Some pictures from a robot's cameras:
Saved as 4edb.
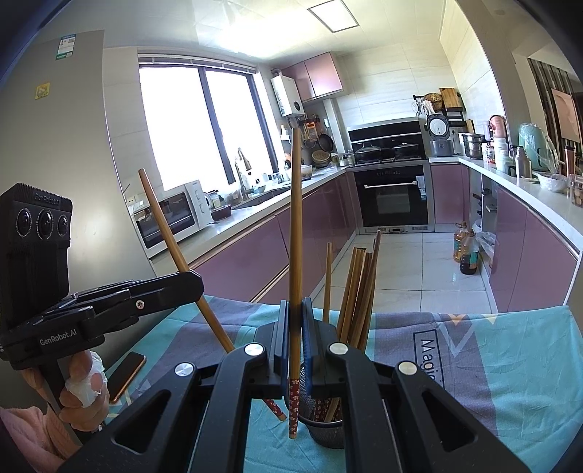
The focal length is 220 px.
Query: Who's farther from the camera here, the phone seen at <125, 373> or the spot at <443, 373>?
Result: The phone seen at <125, 373>
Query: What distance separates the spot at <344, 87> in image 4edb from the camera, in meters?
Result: 2.01 m
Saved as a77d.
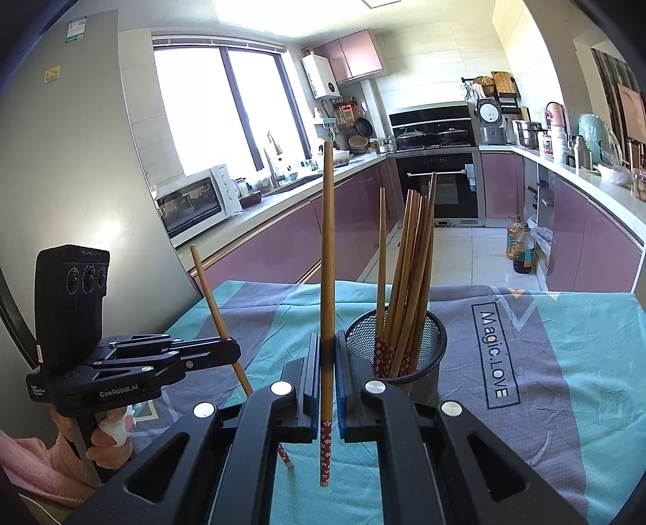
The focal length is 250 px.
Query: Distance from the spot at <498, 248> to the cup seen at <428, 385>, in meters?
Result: 1.94 m
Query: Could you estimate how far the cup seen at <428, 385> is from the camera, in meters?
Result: 0.17 m
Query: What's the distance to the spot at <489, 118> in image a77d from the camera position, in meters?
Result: 1.56 m
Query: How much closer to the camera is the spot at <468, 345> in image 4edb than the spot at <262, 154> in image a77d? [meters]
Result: 1.45 m
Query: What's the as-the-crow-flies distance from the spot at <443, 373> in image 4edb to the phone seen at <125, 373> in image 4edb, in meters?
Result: 0.57 m
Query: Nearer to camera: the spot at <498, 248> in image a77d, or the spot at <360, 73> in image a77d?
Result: The spot at <498, 248> in image a77d
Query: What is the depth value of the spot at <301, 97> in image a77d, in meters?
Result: 1.86 m
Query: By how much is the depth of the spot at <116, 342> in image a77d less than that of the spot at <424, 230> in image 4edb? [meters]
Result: 1.87 m
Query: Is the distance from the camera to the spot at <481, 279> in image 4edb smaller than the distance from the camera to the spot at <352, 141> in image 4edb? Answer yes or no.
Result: Yes
